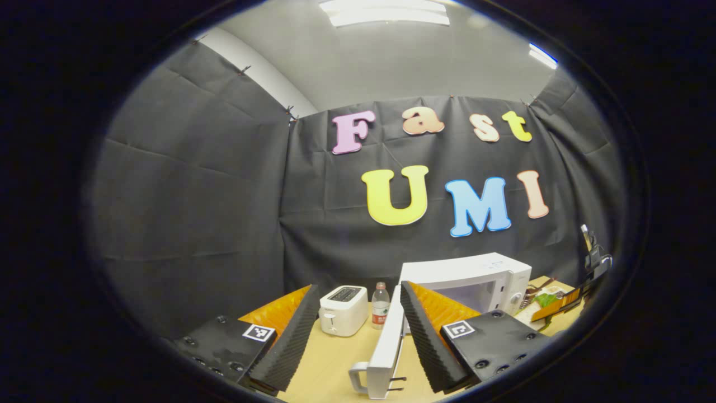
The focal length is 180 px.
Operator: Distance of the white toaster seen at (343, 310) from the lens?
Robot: Depth: 47.6cm.
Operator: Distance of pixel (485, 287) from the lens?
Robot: Depth: 42.5cm.
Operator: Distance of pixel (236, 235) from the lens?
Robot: Depth: 67.6cm.
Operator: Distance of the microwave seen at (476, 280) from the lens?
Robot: Depth: 39.6cm.
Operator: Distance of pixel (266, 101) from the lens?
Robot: Depth: 92.5cm.
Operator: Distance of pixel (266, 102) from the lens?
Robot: Depth: 92.7cm.
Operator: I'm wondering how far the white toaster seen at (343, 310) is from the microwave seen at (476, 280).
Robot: 42.2cm or so.
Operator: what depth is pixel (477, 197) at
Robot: 76.6cm from the camera.
